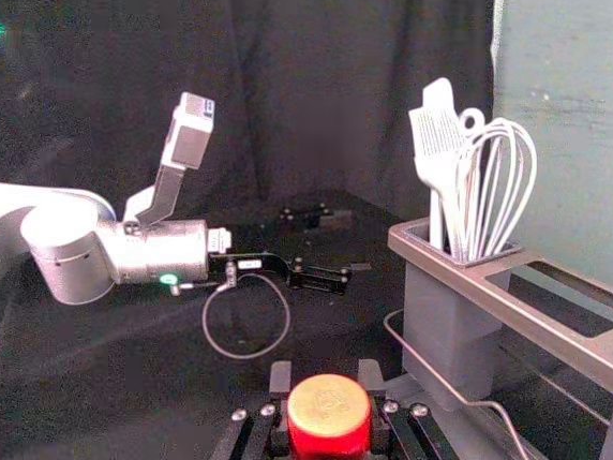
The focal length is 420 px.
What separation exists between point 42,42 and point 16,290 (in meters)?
0.394

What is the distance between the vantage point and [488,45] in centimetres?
81.2

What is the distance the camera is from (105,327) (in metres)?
0.479

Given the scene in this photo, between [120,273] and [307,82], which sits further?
[307,82]

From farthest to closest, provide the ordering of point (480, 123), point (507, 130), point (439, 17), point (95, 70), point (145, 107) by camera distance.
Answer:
point (439, 17), point (145, 107), point (95, 70), point (480, 123), point (507, 130)

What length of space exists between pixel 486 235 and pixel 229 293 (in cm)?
34.5

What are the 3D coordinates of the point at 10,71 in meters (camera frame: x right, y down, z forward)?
(-0.476, -0.255, 0.654)

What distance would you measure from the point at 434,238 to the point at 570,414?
195 millimetres

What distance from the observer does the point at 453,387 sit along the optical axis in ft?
0.974

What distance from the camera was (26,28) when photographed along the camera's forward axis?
2.095ft

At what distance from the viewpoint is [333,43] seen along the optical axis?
2.596ft

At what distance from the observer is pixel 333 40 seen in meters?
0.789

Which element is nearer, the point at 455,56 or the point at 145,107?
the point at 145,107

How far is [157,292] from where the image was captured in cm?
54.8

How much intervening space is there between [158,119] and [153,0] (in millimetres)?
194

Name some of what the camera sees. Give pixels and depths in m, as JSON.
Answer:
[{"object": "bottle", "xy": [329, 419], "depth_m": 0.129}]

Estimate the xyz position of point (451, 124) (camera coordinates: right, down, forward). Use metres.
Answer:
(0.094, -0.068, 0.272)

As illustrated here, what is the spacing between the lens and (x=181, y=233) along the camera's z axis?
37.5 cm
